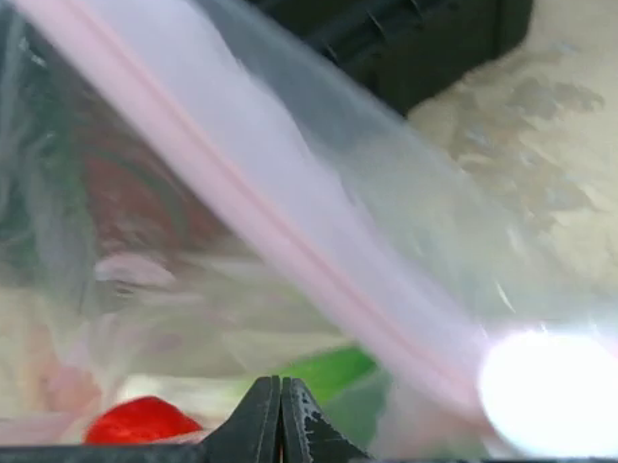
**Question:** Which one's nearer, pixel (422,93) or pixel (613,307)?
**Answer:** pixel (613,307)

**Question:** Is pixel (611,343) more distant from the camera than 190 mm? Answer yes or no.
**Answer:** Yes

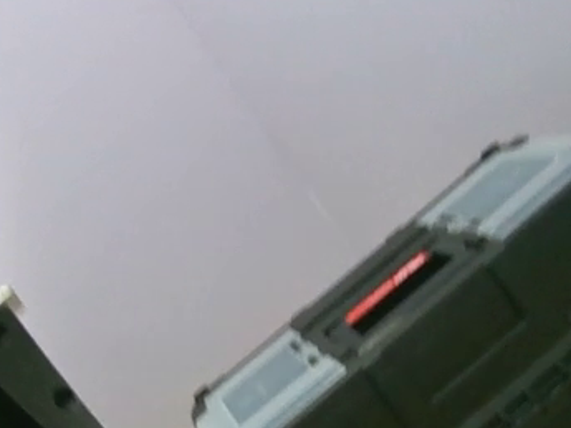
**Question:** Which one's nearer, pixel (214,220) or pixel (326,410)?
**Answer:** pixel (326,410)

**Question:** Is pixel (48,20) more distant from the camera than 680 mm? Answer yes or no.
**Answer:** Yes

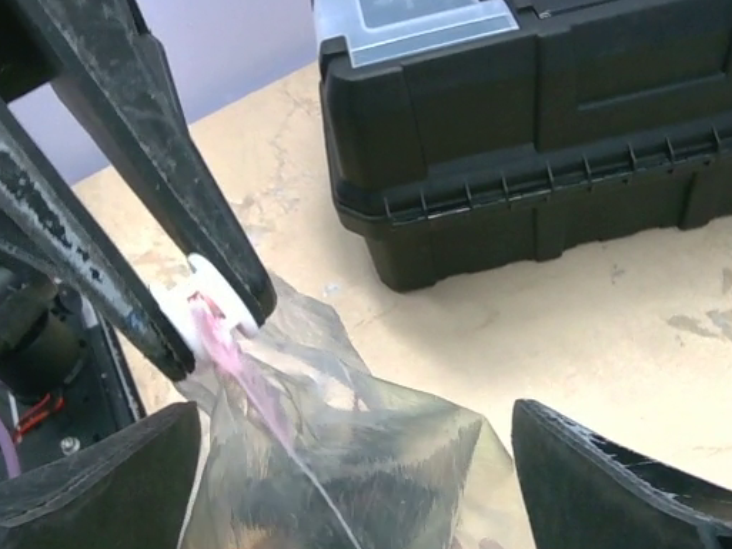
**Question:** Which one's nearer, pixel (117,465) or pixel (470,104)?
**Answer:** pixel (117,465)

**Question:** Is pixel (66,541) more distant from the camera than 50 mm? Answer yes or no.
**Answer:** Yes

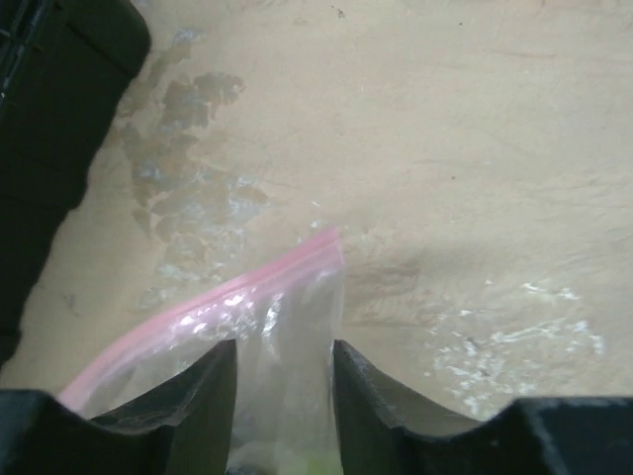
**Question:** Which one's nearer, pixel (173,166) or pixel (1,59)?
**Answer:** pixel (1,59)

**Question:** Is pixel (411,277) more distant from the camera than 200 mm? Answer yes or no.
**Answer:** Yes

